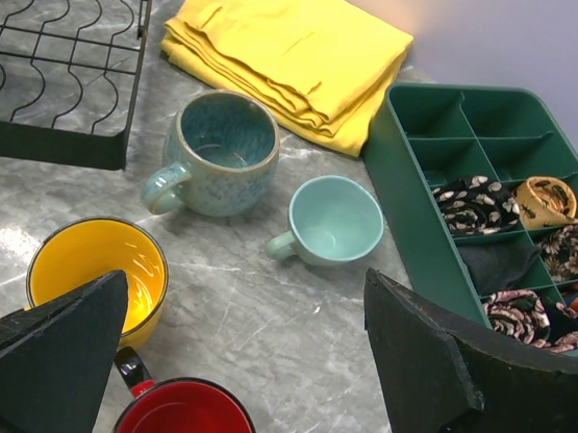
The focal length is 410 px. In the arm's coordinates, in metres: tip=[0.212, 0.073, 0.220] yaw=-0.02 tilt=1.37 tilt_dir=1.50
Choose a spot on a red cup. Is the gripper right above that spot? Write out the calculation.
Red cup: pixel (183, 430)
Where the gripper would land: (192, 372)
Offset right in the image ≈ -0.003 m
Offset up in the image ≈ -0.044 m
Image right, in the arm's axes = (cos(yaw), sin(yaw)) = (cos(-0.02), sin(-0.02)) = (1.000, -0.020)
Image up, in the arm's axes = (-sin(yaw), cos(yaw)) = (0.020, 1.000)
Move = offset right * image right + offset up * image up = -0.003 * (1.000, -0.020) + (-0.044) * (0.020, 1.000) = (-0.004, -0.044) m
Goal = tip + move = (0.212, 0.073) + (-0.004, -0.044) = (0.208, 0.029) m
Length of the move = sqrt((-0.004)^2 + (-0.044)^2) = 0.044 m
Lined up (within 0.02 m)? 0.044 >= 0.02, so no
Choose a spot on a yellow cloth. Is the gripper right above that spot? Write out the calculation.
Yellow cloth: pixel (285, 44)
Where the gripper would land: (192, 372)
Offset right in the image ≈ 0.081 m
Offset up in the image ≈ 0.388 m
Image right, in the arm's axes = (cos(yaw), sin(yaw)) = (cos(-0.02), sin(-0.02)) = (1.000, -0.020)
Image up, in the arm's axes = (-sin(yaw), cos(yaw)) = (0.020, 1.000)
Move = offset right * image right + offset up * image up = 0.081 * (1.000, -0.020) + 0.388 * (0.020, 1.000) = (0.089, 0.386) m
Goal = tip + move = (0.212, 0.073) + (0.089, 0.386) = (0.301, 0.459) m
Length of the move = sqrt(0.089^2 + 0.386^2) = 0.396 m
Lined up (within 0.02 m)? 0.396 >= 0.02, so no
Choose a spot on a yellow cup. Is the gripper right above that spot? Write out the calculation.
Yellow cup: pixel (89, 248)
Where the gripper would land: (192, 372)
Offset right in the image ≈ -0.086 m
Offset up in the image ≈ 0.073 m
Image right, in the arm's axes = (cos(yaw), sin(yaw)) = (cos(-0.02), sin(-0.02)) = (1.000, -0.020)
Image up, in the arm's axes = (-sin(yaw), cos(yaw)) = (0.020, 1.000)
Move = offset right * image right + offset up * image up = -0.086 * (1.000, -0.020) + 0.073 * (0.020, 1.000) = (-0.085, 0.075) m
Goal = tip + move = (0.212, 0.073) + (-0.085, 0.075) = (0.127, 0.148) m
Length of the move = sqrt((-0.085)^2 + 0.075^2) = 0.113 m
Lined up (within 0.02 m)? 0.113 >= 0.02, so no
